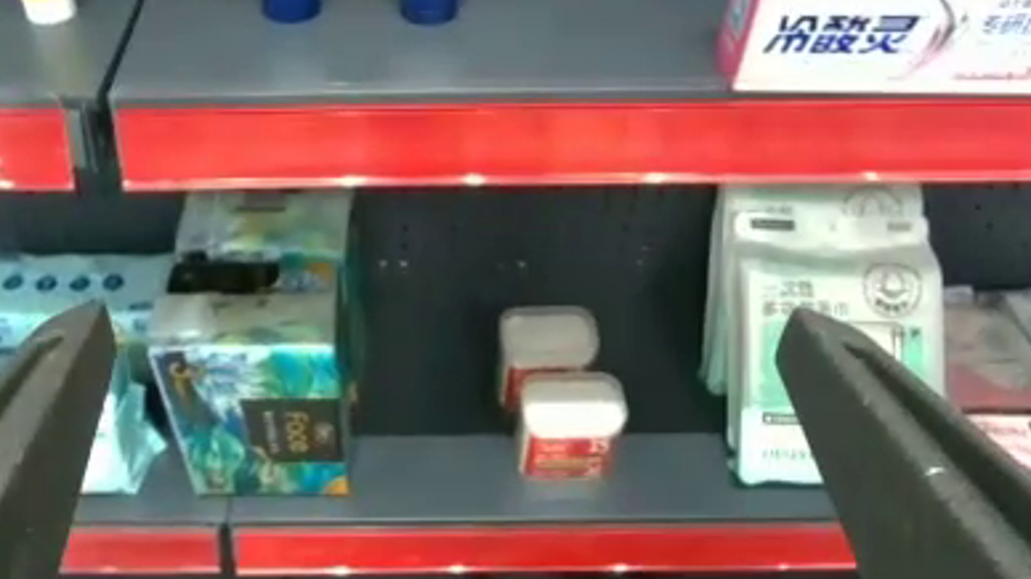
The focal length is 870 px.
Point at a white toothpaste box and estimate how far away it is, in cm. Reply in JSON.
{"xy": [870, 14], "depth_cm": 40.2}
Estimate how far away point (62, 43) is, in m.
0.458
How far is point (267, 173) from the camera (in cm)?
43.3
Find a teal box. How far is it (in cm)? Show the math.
Pixel: (248, 367)
Endpoints: (164, 395), (347, 391)
Span in pixels = √((347 - 164)² + (395 - 391)²) = 183 px
Physical span ≈ 13.2 cm
Depth = focal length · physical span / span in pixels = 870 · 13.2 / 183 = 62.8 cm
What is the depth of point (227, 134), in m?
0.426
